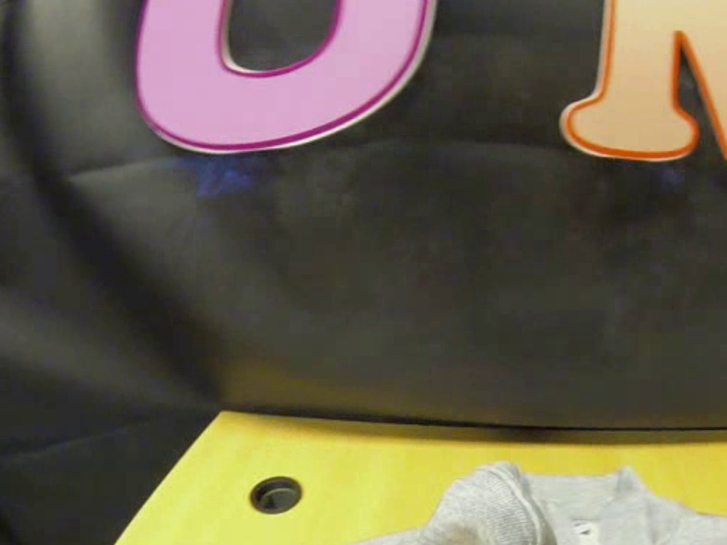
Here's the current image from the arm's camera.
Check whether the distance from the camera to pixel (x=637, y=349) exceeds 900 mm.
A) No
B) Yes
A

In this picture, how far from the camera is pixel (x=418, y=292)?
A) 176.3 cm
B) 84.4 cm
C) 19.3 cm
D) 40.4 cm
D

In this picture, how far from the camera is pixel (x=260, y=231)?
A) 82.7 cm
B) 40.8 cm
B

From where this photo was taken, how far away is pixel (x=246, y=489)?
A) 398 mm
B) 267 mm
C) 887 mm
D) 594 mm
A

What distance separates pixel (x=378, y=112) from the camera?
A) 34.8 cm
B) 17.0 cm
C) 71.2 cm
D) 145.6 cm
A

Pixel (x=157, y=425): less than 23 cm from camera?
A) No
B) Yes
A

